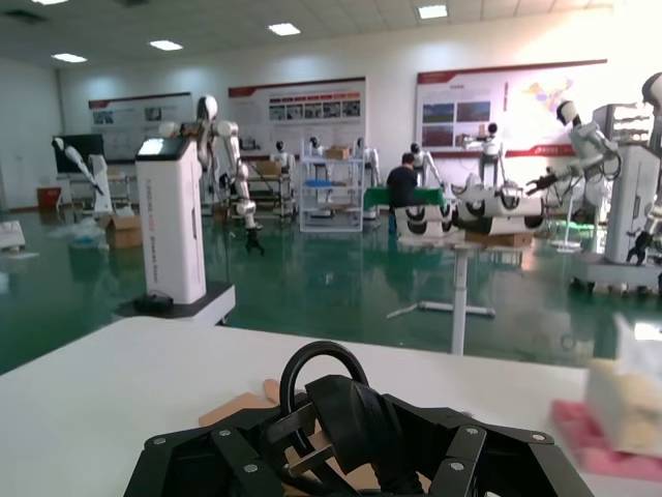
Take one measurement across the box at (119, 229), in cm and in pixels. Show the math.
Real size ~ 40.2 cm
Edges: (119, 216), (119, 247)
Size in the image = 247 - 216 = 31 px
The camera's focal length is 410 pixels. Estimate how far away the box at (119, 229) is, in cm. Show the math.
Depth = focal length * real size / size in the image = 410 * 40.2 / 31 = 531.7 cm
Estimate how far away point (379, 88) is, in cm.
659.3
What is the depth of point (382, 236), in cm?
602.3
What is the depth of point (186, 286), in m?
2.286
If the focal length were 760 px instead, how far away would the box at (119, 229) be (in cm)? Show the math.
Depth = focal length * real size / size in the image = 760 * 40.2 / 31 = 985.5 cm
